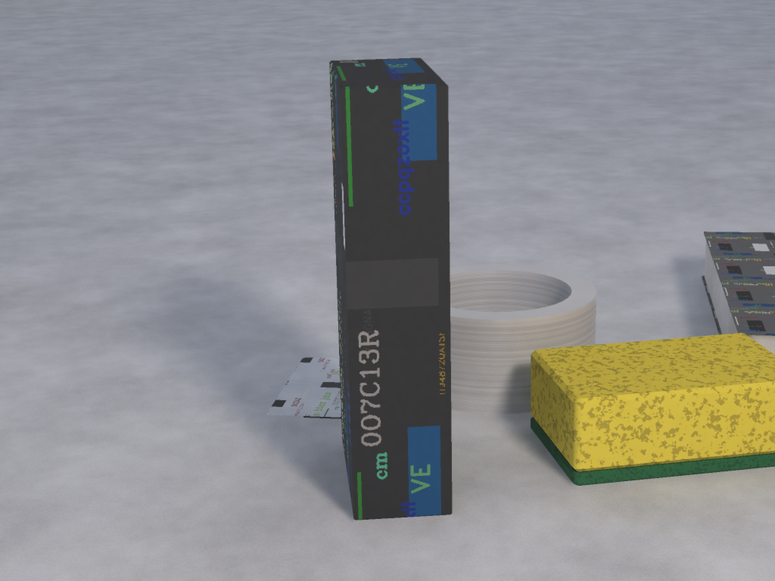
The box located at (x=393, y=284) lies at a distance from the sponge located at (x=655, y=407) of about 132 mm.
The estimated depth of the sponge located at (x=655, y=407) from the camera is 570 mm.
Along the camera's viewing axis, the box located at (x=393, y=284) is 521 mm out.
